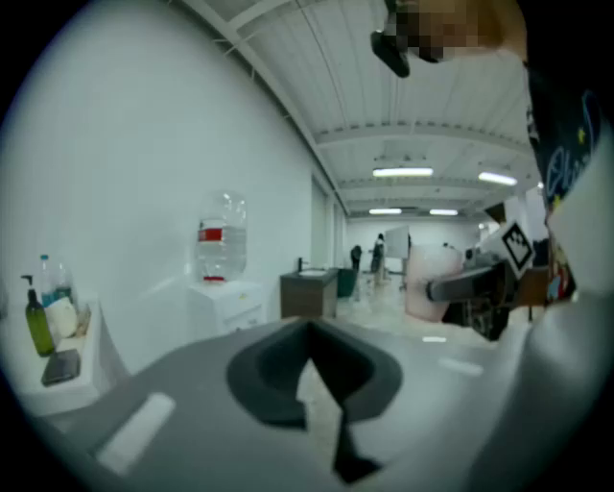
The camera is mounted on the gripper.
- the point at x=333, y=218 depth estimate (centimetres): 372
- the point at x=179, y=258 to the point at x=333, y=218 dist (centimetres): 348
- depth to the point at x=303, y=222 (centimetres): 202
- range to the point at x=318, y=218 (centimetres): 313
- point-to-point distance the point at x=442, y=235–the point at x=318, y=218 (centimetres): 496
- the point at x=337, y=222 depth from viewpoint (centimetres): 440
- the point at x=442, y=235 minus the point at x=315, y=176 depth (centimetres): 166
